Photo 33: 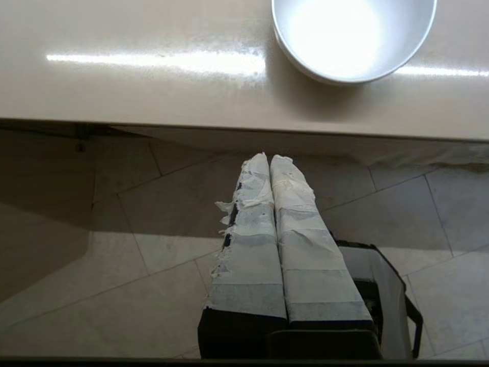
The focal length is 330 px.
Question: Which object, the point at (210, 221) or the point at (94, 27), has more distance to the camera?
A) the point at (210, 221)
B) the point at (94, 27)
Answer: A

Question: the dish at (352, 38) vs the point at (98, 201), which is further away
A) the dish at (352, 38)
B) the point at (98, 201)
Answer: B

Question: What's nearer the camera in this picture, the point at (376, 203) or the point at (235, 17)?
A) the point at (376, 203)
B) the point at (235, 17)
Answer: B

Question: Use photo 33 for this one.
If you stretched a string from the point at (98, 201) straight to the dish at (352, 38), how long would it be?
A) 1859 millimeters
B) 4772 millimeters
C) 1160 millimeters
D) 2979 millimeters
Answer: C

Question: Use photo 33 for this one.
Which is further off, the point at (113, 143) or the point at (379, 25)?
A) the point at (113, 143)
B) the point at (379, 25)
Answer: A

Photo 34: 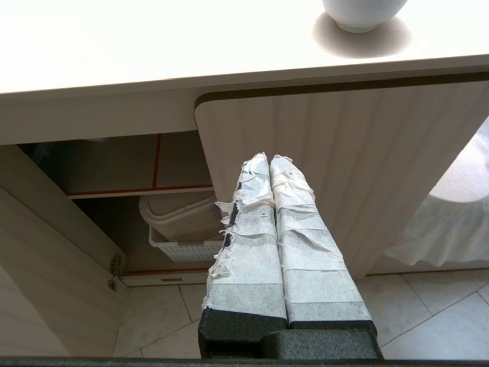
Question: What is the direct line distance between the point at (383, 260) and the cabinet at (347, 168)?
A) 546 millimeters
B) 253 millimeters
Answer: A

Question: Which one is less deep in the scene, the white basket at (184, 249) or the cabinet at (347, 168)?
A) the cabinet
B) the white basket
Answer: A

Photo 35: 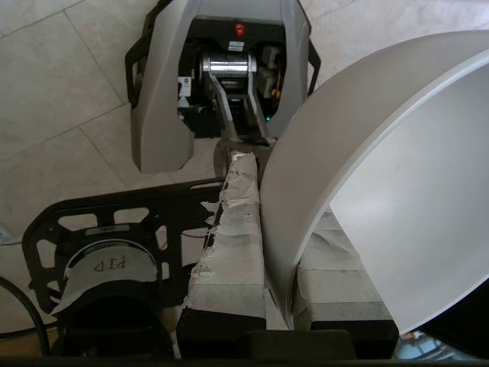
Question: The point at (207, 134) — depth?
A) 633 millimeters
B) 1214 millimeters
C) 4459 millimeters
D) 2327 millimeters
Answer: B

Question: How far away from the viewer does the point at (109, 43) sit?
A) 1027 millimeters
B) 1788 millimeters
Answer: A

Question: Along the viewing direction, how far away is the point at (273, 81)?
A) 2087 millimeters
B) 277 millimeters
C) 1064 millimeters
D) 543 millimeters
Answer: C

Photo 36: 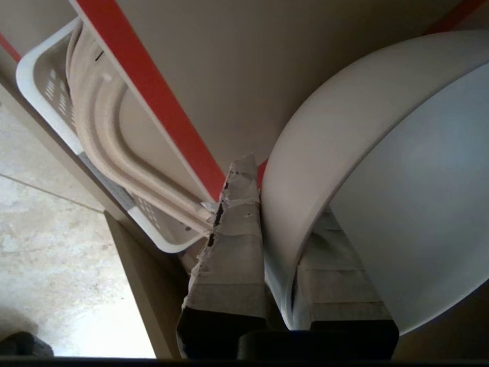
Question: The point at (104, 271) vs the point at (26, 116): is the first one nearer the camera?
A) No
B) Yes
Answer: A

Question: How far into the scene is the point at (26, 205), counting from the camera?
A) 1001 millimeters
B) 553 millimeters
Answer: B

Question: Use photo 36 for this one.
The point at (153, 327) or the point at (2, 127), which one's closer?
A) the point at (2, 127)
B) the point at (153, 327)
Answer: B

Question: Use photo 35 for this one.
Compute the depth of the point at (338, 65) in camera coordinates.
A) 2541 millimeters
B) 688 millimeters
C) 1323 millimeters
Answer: C

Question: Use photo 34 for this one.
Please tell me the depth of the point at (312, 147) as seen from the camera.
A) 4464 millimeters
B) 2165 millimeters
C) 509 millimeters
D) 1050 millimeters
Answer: C

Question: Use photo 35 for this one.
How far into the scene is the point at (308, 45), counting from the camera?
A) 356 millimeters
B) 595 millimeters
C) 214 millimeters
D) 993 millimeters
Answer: D

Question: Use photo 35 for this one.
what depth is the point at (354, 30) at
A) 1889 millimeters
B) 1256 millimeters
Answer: B

